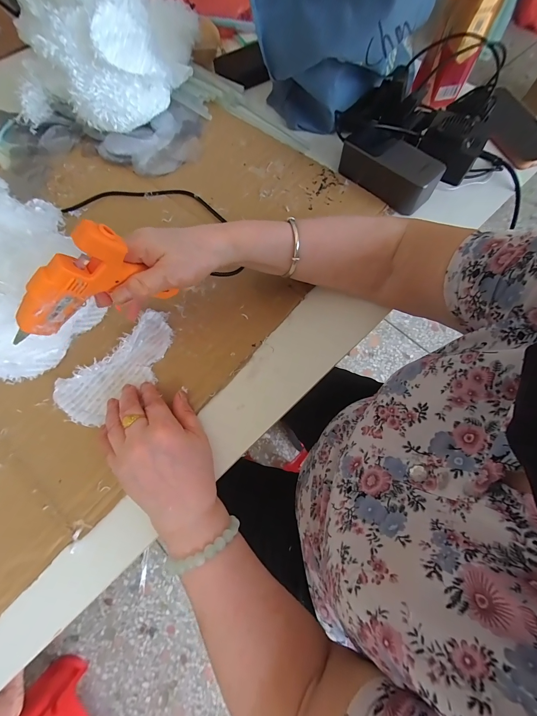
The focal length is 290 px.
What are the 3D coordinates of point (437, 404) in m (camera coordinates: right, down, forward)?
(0.140, 0.039, 0.247)

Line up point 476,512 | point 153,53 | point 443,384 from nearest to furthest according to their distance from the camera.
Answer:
point 476,512 < point 443,384 < point 153,53

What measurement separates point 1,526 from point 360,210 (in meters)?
0.551

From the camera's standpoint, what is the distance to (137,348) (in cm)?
33.7

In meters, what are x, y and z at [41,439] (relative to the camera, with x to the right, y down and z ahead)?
(-0.241, 0.086, 0.311)

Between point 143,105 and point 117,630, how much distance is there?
1.346 meters

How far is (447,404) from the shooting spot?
24.0 cm

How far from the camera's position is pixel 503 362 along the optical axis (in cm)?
21.0

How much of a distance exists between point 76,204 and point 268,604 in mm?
543

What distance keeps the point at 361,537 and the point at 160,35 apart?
717mm

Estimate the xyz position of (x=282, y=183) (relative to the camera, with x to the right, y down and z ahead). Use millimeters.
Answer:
(21, -256, 421)

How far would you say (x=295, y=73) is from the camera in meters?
0.390

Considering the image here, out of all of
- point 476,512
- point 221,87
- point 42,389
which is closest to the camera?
point 476,512

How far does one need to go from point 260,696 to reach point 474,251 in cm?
37.7

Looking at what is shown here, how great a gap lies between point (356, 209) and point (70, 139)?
48.6 centimetres

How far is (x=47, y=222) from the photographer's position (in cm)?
37.8

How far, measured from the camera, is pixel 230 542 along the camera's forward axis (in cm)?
26.1

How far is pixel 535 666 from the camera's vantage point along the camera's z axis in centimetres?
13.2

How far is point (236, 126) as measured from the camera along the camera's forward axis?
0.472 m

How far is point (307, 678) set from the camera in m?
0.225

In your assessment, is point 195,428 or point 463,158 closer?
point 195,428

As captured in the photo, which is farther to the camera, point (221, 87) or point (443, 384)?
point (221, 87)

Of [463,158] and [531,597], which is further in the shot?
[463,158]
